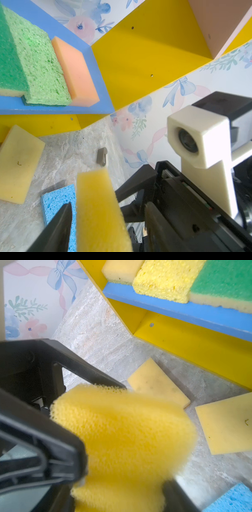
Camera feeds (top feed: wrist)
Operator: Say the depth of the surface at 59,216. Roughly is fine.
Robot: About 7 centimeters.
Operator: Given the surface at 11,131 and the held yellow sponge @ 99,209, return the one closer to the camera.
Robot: The held yellow sponge @ 99,209.
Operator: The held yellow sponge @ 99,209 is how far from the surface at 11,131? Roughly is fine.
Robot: About 25 centimeters.
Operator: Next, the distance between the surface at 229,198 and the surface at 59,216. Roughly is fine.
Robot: About 12 centimeters.
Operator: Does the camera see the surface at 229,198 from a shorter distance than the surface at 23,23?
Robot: Yes.
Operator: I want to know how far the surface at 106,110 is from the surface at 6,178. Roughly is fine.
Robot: About 24 centimeters.
